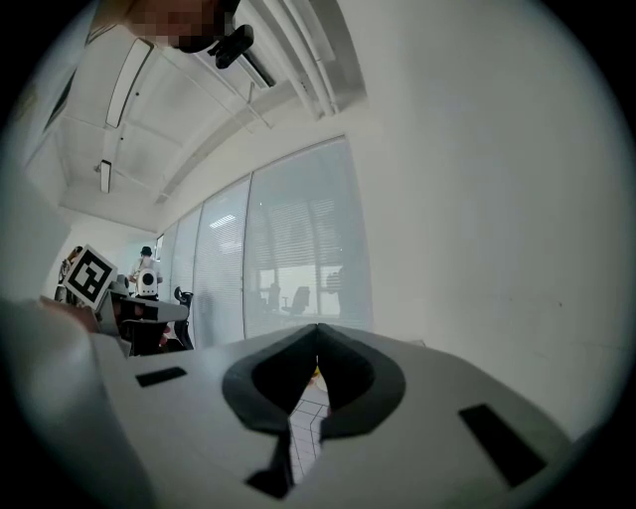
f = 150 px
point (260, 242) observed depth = 1269 mm
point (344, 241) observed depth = 985 mm
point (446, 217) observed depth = 729 mm
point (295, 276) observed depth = 1084 mm
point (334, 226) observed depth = 1027 mm
